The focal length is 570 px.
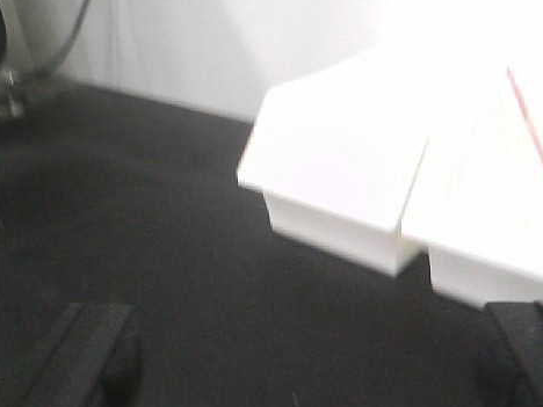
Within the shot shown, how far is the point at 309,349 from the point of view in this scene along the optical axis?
0.38 m

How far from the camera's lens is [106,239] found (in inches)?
20.91

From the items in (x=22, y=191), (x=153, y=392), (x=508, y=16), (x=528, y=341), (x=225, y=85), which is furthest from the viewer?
(x=225, y=85)

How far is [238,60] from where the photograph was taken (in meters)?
0.75

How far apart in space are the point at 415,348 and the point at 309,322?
7.5cm

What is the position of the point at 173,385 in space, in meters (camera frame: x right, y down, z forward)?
(-0.059, 0.111, 0.359)

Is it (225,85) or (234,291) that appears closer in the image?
(234,291)

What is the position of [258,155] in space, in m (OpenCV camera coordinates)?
(-0.011, -0.039, 0.473)

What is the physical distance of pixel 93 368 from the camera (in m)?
0.09

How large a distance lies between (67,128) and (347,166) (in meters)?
0.52

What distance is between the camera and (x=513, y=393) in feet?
0.29

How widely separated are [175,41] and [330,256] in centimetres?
48.2

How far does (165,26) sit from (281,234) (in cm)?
45.1

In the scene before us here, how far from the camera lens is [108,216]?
0.57m

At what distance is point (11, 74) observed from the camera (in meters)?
0.87

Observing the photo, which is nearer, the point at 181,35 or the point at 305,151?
the point at 305,151

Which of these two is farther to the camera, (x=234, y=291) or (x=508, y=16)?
(x=508, y=16)

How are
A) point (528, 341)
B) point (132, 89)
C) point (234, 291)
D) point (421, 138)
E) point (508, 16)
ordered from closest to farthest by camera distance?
point (528, 341) < point (421, 138) < point (234, 291) < point (508, 16) < point (132, 89)

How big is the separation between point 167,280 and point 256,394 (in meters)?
0.15

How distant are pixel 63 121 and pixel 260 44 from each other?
12.64 inches

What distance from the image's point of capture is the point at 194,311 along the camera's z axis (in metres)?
0.42

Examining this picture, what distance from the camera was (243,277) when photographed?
17.99 inches

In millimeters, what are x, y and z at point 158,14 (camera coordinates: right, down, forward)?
(-159, -269, 826)
